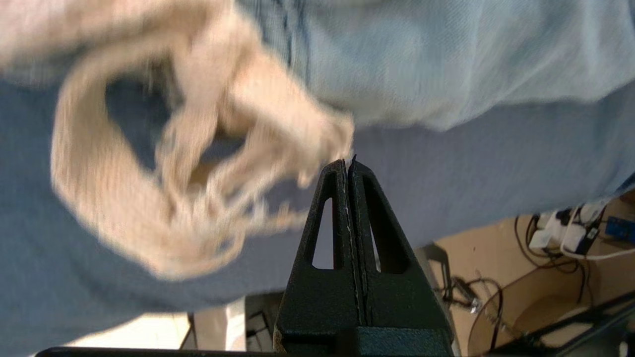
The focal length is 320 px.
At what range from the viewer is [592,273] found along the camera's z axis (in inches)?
44.34

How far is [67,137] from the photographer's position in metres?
0.093

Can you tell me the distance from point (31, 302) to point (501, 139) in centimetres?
28.9

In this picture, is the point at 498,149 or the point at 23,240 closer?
the point at 23,240

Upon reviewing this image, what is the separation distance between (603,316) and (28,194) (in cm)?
55.6

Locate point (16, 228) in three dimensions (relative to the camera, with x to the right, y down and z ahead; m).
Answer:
(-0.132, 0.020, 0.141)

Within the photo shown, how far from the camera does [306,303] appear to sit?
0.076m

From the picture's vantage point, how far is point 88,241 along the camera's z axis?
153mm

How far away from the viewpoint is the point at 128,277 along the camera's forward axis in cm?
16.8

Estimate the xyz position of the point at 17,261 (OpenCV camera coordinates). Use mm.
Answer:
(-135, 35, 144)

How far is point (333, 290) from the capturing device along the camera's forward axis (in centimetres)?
7.9

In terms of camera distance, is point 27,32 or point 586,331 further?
point 586,331

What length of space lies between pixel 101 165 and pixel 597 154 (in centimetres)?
34.5

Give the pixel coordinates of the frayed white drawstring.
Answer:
(188,188)

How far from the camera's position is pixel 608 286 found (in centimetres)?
110.0

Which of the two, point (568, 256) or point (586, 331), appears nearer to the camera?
point (586, 331)

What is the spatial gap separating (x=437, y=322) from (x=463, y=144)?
17.4 cm

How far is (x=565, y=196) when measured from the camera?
0.292 m
